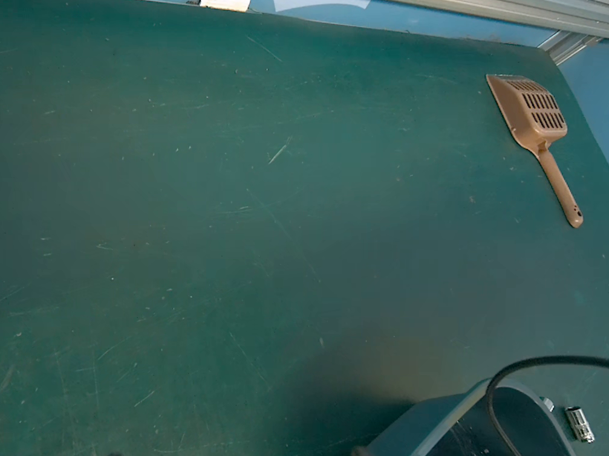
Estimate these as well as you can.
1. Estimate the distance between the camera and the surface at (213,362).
23.3 centimeters
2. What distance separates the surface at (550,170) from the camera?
51.3 centimeters
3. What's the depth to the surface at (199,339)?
23.2 centimeters
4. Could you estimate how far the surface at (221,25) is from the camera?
31.8 centimeters
